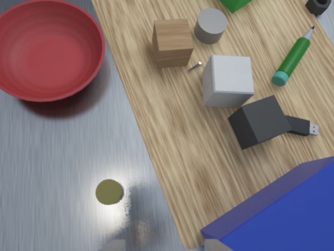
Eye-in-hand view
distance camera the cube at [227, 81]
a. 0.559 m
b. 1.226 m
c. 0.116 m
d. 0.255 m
d
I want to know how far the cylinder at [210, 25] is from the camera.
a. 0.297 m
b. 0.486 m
a
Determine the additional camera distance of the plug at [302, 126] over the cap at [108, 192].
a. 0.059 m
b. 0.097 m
a
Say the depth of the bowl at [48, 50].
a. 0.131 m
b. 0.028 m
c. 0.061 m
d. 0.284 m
d
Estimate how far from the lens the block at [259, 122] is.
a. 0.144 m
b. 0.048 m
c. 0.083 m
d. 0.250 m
d
